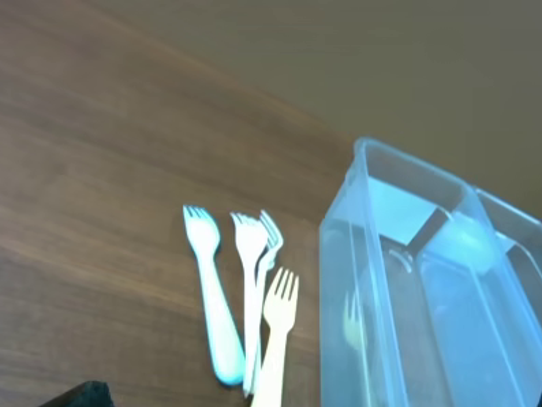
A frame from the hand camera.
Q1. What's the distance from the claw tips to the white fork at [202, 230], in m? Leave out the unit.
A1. 0.266

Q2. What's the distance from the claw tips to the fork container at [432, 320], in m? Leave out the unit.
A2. 0.356

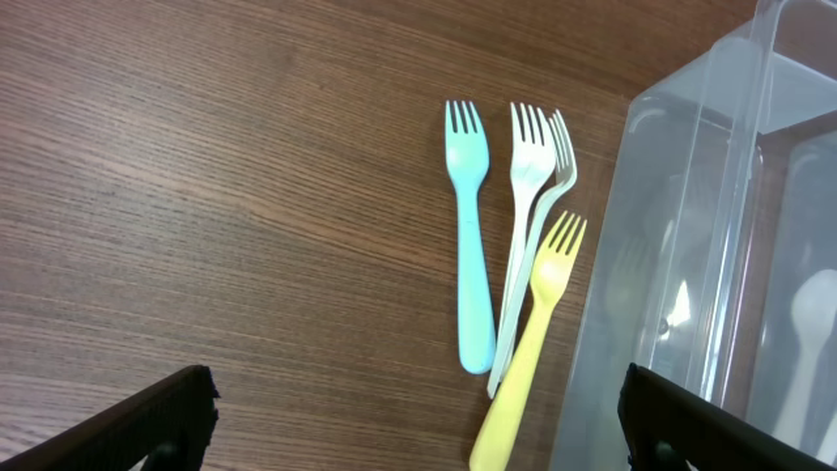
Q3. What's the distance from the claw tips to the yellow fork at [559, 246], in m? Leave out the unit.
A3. 0.186

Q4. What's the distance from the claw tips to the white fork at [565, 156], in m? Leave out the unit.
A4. 0.196

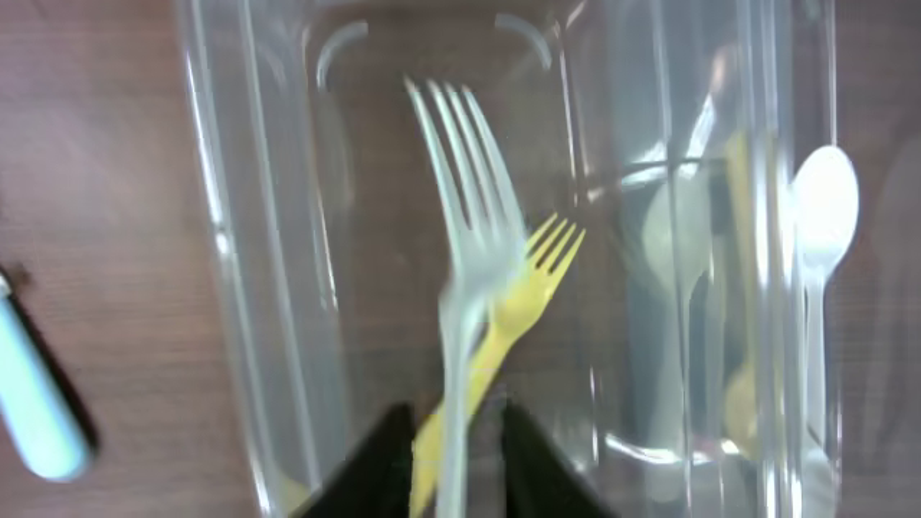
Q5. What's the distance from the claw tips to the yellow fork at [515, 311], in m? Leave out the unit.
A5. 0.112

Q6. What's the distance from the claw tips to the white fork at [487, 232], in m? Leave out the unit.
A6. 0.121

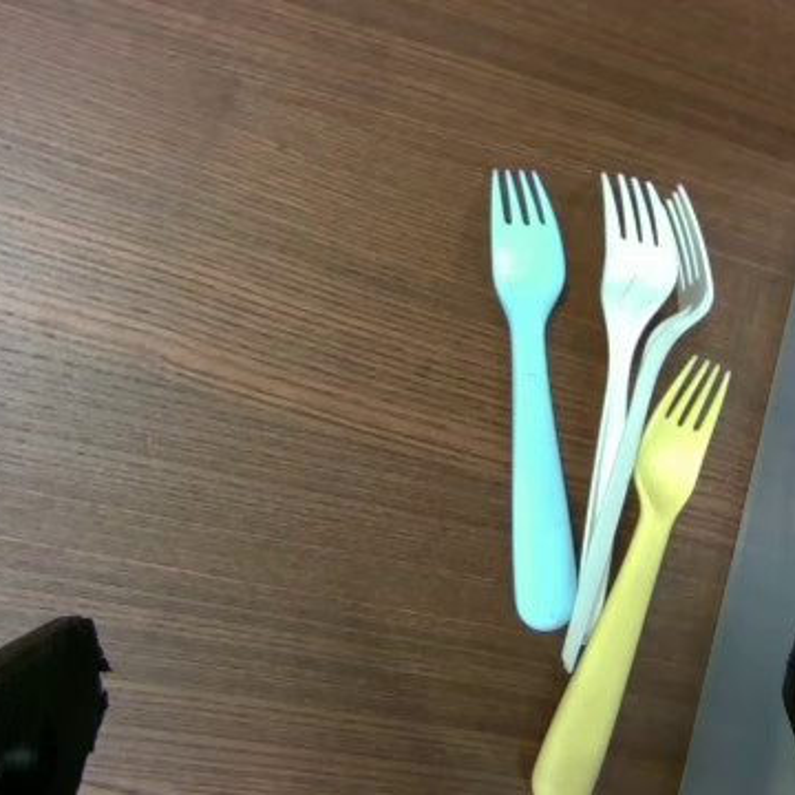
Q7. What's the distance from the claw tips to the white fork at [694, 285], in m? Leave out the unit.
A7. 0.192

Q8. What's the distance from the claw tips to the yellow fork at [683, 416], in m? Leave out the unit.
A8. 0.187

